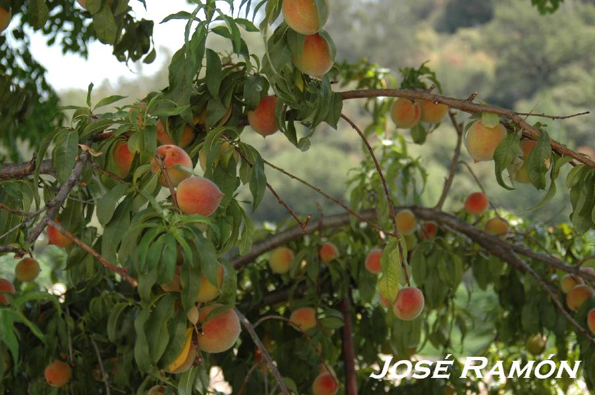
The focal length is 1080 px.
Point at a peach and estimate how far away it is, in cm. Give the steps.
Position in the image: (218, 330)
Edge pixels: (211, 352), (222, 305)
Span in pixels = √((222 - 211)² + (352 - 305)²) = 48 px
Physical span ≈ 7.5 cm
Depth = focal length · physical span / span in pixels = 1080 · 7.5 / 48 = 168.8 cm
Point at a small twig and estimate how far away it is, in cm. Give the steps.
Position in the image: (385, 193)
Edge pixels: (343, 114), (408, 284)
Span in pixels = √((408 - 343)² + (284 - 114)²) = 182 px
Physical span ≈ 31.9 cm
Depth = focal length · physical span / span in pixels = 1080 · 31.9 / 182 = 189.3 cm
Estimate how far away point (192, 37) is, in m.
1.737
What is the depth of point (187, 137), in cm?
199.2
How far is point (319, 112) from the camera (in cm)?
189.3
